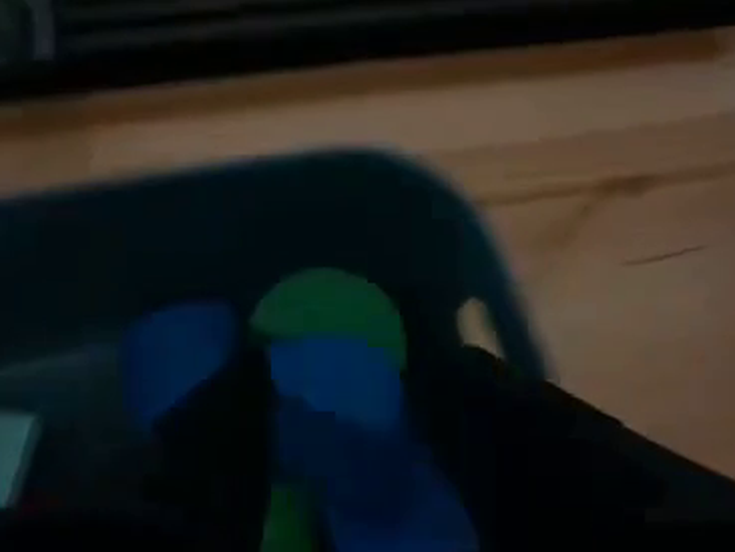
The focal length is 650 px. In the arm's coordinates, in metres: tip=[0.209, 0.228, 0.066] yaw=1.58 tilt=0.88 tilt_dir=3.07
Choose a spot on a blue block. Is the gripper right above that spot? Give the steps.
Blue block: at (364, 488)
Where the gripper would land: (352, 411)
Error right in the image ≈ 0.005 m
Error up in the image ≈ -0.011 m
Image right, in the arm's axes = (cos(yaw), sin(yaw)) = (cos(1.58), sin(1.58)) = (-0.009, 1.000)
Image up, in the arm's axes = (-sin(yaw), cos(yaw)) = (-1.000, -0.009)
Move = error right × image right + error up × image up = 0.005 × (-0.009, 1.000) + (-0.011) × (-1.000, -0.009) = (0.011, 0.005) m
Goal = tip + move = (0.209, 0.228) + (0.011, 0.005) = (0.220, 0.233) m
Distance to move = √(0.011² + 0.005²) = 0.012 m
Lined up (within 0.02 m)? 0.012 < 0.02, so yes
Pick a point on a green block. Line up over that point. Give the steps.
Green block: at (328, 312)
Where the gripper would land: (352, 411)
Error right in the image ≈ -0.002 m
Error up in the image ≈ 0.028 m
Image right, in the arm's axes = (cos(yaw), sin(yaw)) = (cos(1.58), sin(1.58)) = (-0.009, 1.000)
Image up, in the arm's axes = (-sin(yaw), cos(yaw)) = (-1.000, -0.009)
Move = error right × image right + error up × image up = -0.002 × (-0.009, 1.000) + 0.028 × (-1.000, -0.009) = (-0.028, -0.002) m
Goal = tip + move = (0.209, 0.228) + (-0.028, -0.002) = (0.181, 0.226) m
Distance to move = √((-0.028)² + (-0.002)²) = 0.028 m
Lined up already (within 0.02 m)? 0.028 ≥ 0.02, so no
